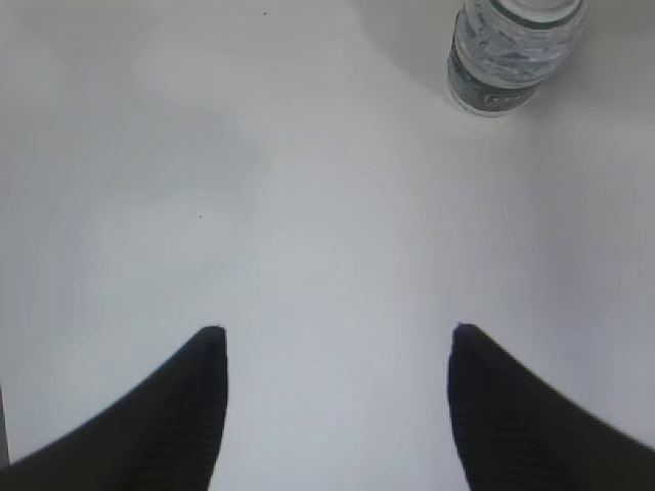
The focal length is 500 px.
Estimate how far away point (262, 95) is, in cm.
38.3
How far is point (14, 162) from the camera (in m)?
0.422
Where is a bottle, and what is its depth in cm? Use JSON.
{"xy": [510, 43], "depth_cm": 23.1}
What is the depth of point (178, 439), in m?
0.086
